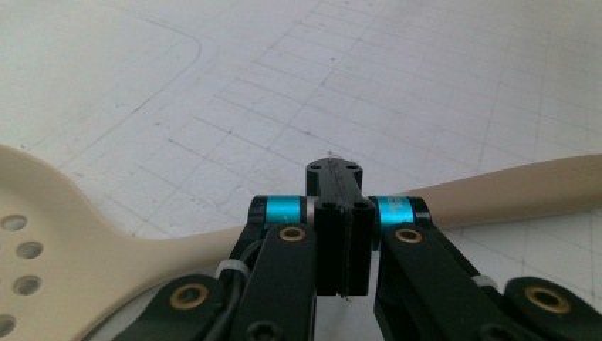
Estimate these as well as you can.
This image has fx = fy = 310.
Depth to the point at (527, 29), please. In meters, please. Reply in plain English.
Answer:
It's roughly 0.231 m from the lens.
Depth to the point at (151, 49), please. In meters, please. Reply in plain English.
Answer:
It's roughly 0.207 m from the lens.
Depth to the point at (288, 175), please. In meters, please. Reply in plain English.
Answer:
It's roughly 0.145 m from the lens.
